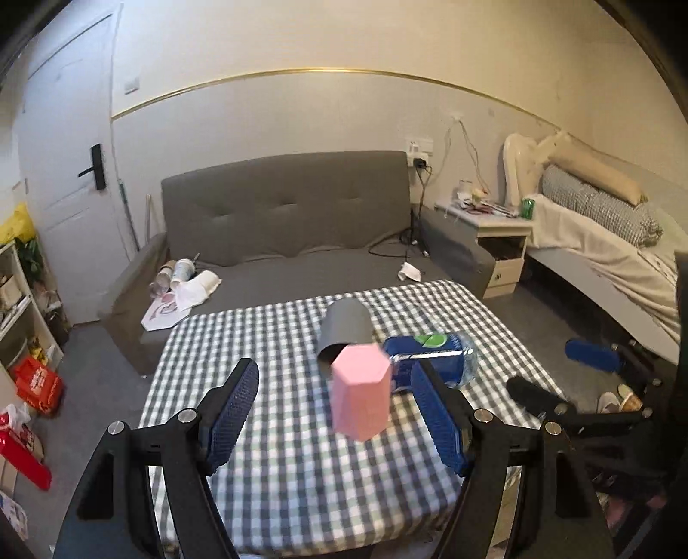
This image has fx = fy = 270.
Measure the straight-line distance from the checked table at pixel (280, 430) to pixel (442, 225). If it isn't there, say "n/a".
=> About 1028 mm
Find a pink hexagonal cup and give the pixel. If it isn't there, say "n/a".
=> (362, 391)
Please compute the straight-line distance between the grey cup at pixel (345, 329) and pixel (215, 189). If it isn't there, say "n/a".
=> About 1008 mm
How far off is the grey sofa at pixel (292, 224) from whoever took this picture? If it isn't there, say "n/a".
=> About 1133 mm
